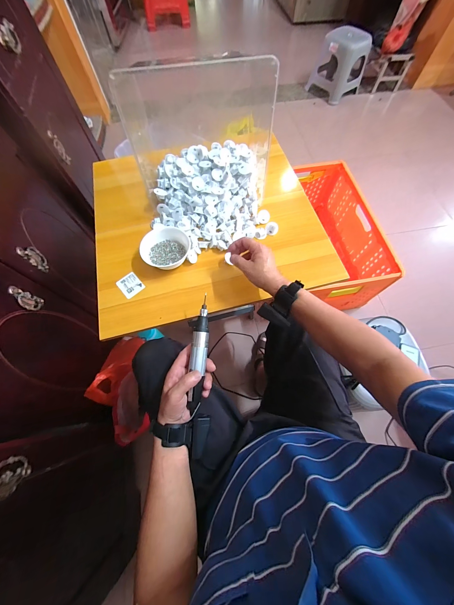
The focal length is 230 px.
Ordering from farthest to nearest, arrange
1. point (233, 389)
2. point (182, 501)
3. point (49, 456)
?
point (233, 389) > point (49, 456) > point (182, 501)

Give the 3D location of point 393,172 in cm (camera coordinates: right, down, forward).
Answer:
(113.4, -88.4, 156.2)

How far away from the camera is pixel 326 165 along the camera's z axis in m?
1.028

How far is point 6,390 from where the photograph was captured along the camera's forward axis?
0.438m

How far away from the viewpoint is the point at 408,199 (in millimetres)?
1501

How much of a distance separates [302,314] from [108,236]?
529mm

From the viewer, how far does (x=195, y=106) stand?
1.830 feet

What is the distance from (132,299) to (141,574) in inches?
17.82

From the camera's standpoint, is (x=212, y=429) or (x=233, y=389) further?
(x=233, y=389)

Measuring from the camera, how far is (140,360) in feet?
1.615

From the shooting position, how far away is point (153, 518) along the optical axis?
33.8 centimetres

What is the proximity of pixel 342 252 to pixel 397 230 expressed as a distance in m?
0.820

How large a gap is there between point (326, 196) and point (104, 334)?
1.182 m

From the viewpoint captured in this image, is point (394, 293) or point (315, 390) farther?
point (394, 293)

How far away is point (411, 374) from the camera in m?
0.324

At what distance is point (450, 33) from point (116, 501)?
300.8 cm

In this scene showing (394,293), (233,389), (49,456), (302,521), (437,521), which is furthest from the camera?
(394,293)

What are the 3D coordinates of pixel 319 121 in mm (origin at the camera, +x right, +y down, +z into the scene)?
(648, -1267, 1608)

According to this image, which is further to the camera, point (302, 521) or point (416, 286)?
point (416, 286)

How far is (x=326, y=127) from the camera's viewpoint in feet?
4.966

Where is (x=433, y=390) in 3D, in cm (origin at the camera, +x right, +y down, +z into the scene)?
(23.6, 10.1, 26.3)

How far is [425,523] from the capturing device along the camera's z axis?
6.90 inches

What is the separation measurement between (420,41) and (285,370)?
2566 millimetres
